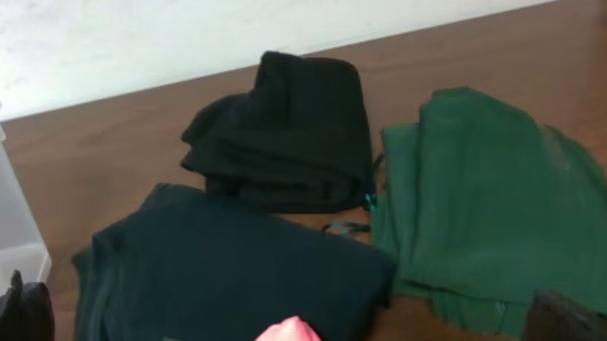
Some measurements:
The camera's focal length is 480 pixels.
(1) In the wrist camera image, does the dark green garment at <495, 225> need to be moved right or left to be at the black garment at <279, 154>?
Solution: left
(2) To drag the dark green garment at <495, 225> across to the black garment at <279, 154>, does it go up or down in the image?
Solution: up
